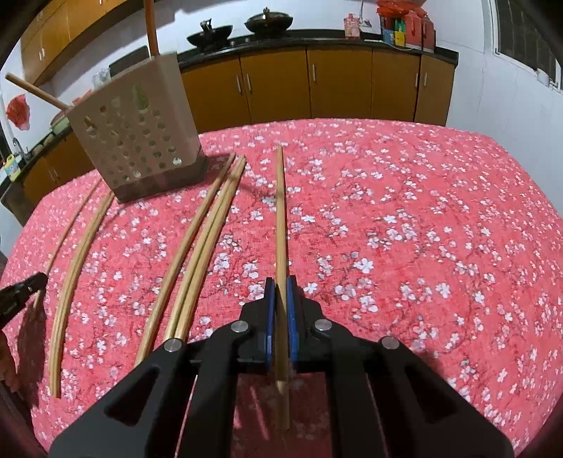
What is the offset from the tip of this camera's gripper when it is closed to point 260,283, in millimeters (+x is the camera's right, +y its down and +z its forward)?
(-14, -2, 9)

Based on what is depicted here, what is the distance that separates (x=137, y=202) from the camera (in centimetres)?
21.7

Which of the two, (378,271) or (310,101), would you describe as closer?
(378,271)

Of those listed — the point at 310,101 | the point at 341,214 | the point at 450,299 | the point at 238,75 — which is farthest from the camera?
the point at 310,101

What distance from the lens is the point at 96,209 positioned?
0.737 feet

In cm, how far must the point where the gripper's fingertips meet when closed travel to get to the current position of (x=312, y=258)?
3.1

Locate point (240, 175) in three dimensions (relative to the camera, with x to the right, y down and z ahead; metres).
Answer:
(-0.042, -0.056, 0.220)

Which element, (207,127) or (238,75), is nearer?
(238,75)

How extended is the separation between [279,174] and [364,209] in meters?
0.091

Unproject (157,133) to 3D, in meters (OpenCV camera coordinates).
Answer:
(-0.119, -0.092, 0.170)

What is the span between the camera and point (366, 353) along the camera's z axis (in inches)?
2.50

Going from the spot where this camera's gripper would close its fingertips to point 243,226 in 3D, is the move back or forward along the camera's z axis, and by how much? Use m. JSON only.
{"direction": "forward", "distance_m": 0.042}

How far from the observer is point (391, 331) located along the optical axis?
4.13 inches

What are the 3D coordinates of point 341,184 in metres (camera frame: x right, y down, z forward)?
(0.056, -0.041, 0.195)

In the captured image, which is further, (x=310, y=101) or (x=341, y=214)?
(x=310, y=101)

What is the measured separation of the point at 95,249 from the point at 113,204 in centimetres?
7.7

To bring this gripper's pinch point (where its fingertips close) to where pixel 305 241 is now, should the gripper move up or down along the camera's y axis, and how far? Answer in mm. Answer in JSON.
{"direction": "up", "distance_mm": 28}

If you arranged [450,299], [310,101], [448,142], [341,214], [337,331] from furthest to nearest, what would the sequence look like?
[310,101] > [448,142] > [341,214] > [450,299] > [337,331]

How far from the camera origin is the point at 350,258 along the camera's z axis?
0.142 meters

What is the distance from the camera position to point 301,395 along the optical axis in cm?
8.9

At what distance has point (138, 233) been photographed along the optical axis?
18.0 cm

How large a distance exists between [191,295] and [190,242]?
0.161 feet

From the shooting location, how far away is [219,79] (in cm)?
99.5

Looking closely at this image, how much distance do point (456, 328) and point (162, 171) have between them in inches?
11.59

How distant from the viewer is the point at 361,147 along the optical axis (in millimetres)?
240

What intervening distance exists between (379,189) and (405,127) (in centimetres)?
19.6

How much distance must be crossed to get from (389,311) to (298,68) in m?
1.311
